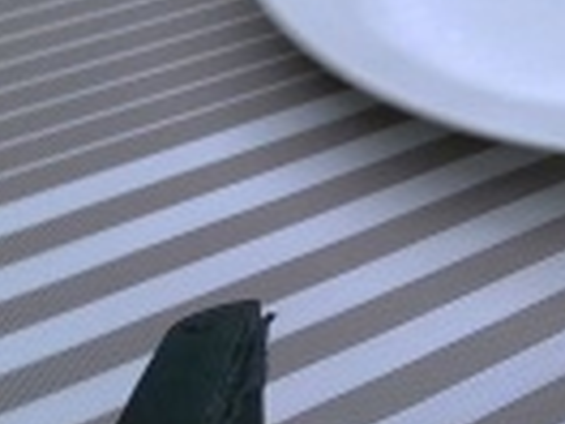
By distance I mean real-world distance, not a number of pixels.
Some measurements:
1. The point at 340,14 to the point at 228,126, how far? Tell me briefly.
Roughly 1.9 inches in a straight line.
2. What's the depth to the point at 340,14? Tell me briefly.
11.5 inches from the camera.
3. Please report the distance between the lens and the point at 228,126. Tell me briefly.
Roughly 11.8 inches from the viewpoint.
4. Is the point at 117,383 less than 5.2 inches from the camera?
no
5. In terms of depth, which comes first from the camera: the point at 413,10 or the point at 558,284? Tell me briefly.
The point at 558,284 is closer.
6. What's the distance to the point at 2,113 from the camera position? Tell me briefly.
11.9 inches.
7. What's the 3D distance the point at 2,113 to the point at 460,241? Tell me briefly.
Best guess: 5.8 inches.
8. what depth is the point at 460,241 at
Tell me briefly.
The point at 460,241 sits about 10.4 inches away.
